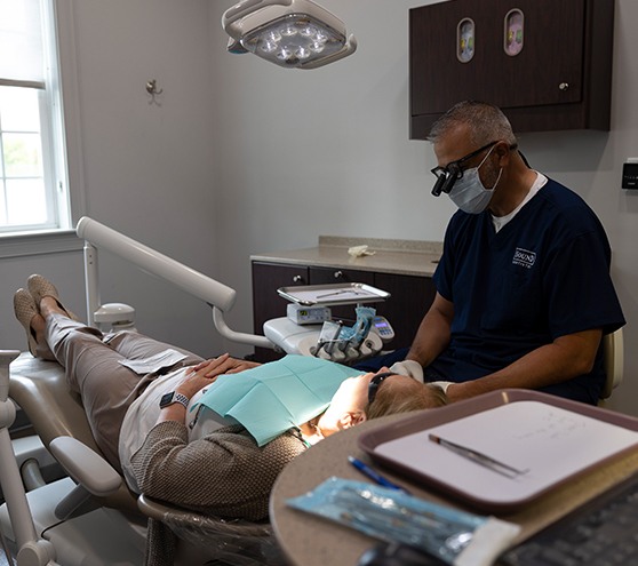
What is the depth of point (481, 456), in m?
0.689
